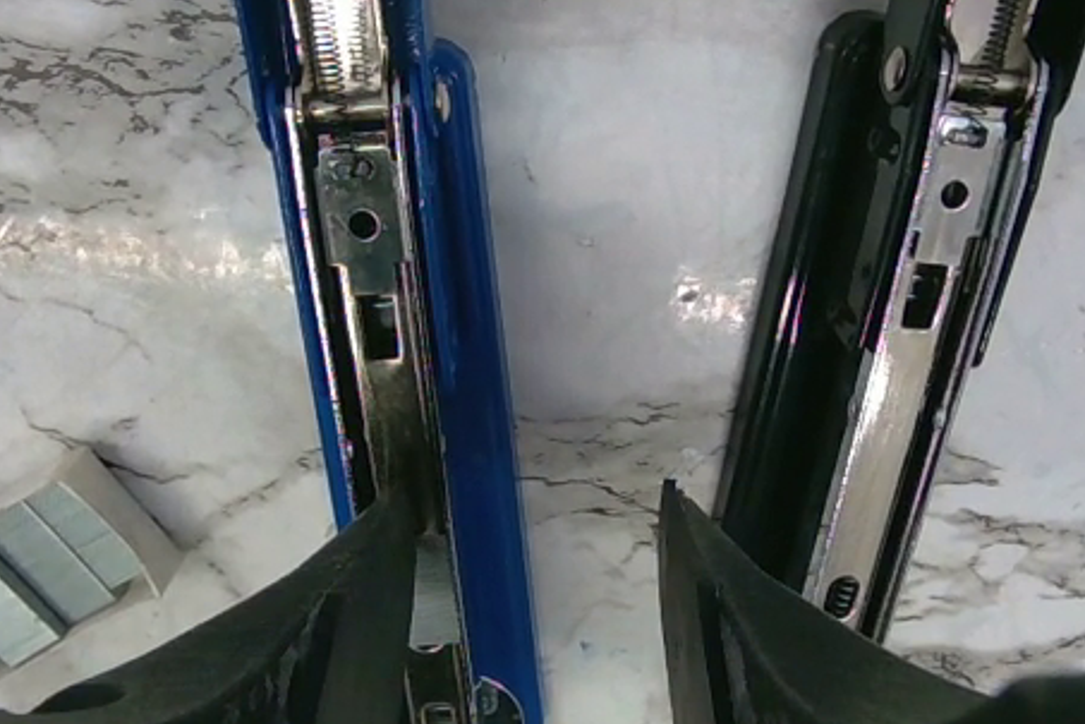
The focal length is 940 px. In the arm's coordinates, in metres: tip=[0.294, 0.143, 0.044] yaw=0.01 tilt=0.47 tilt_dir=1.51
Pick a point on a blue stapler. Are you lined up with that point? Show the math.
Blue stapler: pixel (362, 101)
Where the gripper would land: (535, 433)
Gap right in the image ≈ -0.021 m
Gap up in the image ≈ 0.064 m
Image right, in the arm's axes = (cos(yaw), sin(yaw)) = (cos(0.01), sin(0.01)) = (1.000, 0.010)
Image up, in the arm's axes = (-sin(yaw), cos(yaw)) = (-0.010, 1.000)
Move = gap right × image right + gap up × image up = -0.021 × (1.000, 0.010) + 0.064 × (-0.010, 1.000) = (-0.022, 0.064) m
Goal = tip + move = (0.294, 0.143) + (-0.022, 0.064) = (0.272, 0.207) m
Distance to move = √((-0.022)² + 0.064²) = 0.068 m
Lined up (within 0.02 m)? 0.068 ≥ 0.02, so no
